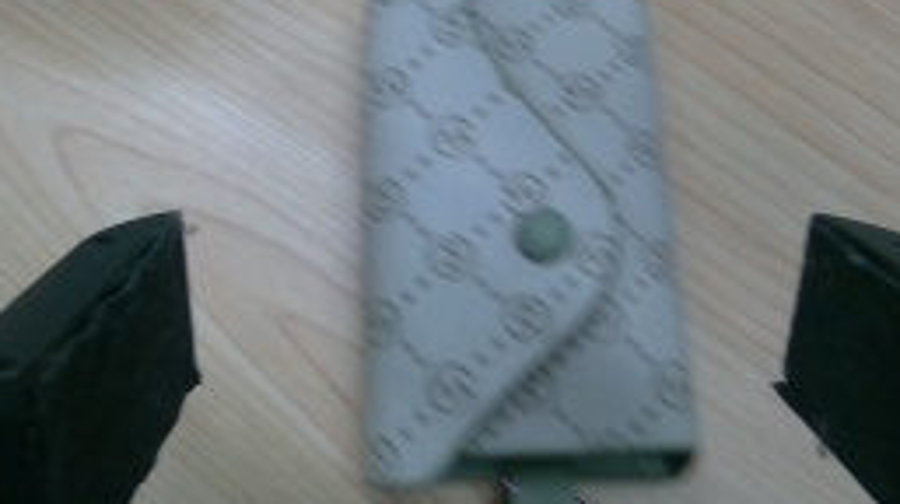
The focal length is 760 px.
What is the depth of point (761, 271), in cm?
16.9
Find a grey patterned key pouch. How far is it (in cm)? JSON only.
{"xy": [530, 386], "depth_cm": 13.7}
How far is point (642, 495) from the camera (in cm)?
15.2
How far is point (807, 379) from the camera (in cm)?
9.2
